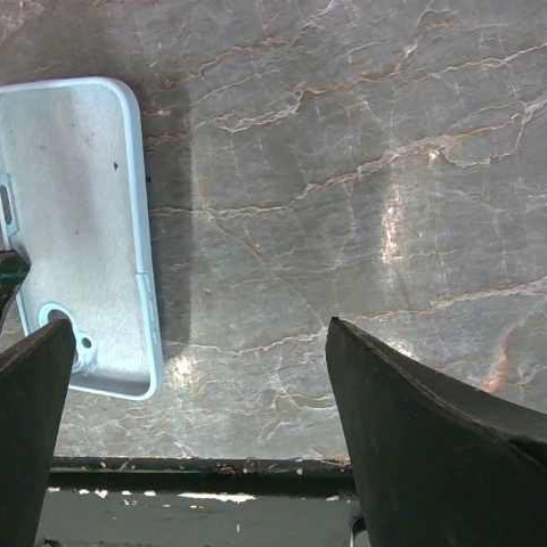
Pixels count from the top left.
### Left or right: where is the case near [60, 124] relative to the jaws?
left

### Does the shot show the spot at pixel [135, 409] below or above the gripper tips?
below

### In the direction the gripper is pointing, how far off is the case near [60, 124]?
0.126 meters

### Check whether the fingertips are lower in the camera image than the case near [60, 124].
yes

